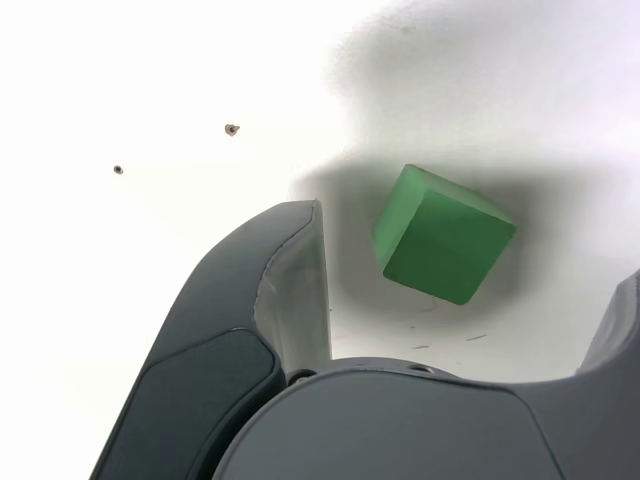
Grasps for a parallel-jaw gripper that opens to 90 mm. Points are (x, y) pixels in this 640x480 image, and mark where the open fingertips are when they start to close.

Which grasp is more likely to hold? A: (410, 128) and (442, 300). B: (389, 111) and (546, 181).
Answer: A

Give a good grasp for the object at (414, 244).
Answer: [[337, 202], [513, 246]]

